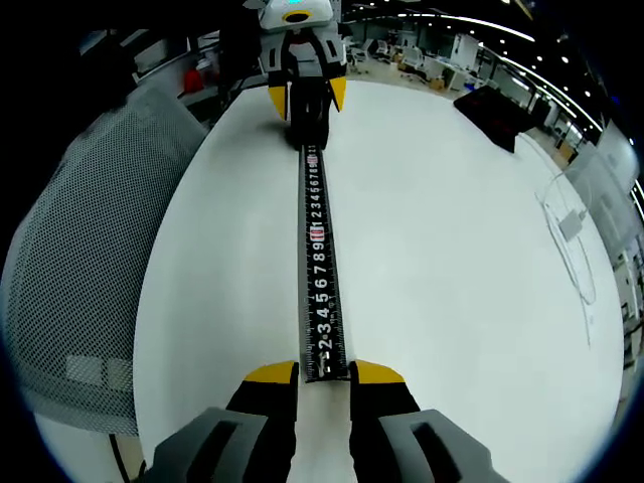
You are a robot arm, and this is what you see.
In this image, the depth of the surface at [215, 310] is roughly fourteen centimetres.
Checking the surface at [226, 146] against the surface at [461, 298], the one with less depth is the surface at [461, 298].
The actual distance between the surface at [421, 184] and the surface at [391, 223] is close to seven centimetres.
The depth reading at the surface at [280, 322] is fourteen centimetres.
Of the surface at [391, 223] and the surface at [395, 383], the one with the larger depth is the surface at [391, 223].
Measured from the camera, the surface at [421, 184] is twenty centimetres away.
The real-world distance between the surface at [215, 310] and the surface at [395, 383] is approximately thirteen centimetres.
